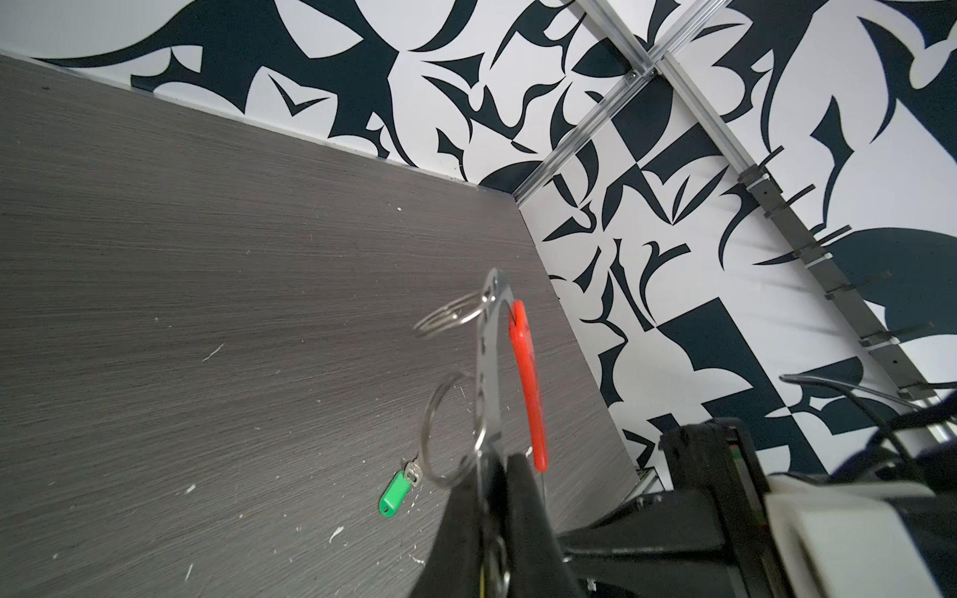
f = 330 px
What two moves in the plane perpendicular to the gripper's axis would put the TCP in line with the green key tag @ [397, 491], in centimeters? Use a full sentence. In gripper coordinates, pointing the fingers straight at the green key tag @ [397, 491] calls for a shift of 10.7 centimeters left and 28.9 centimeters down.
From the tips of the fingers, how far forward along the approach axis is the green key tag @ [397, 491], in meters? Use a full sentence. The along-axis distance from the fingertips to the green key tag @ [397, 491] works out to 0.189 meters.
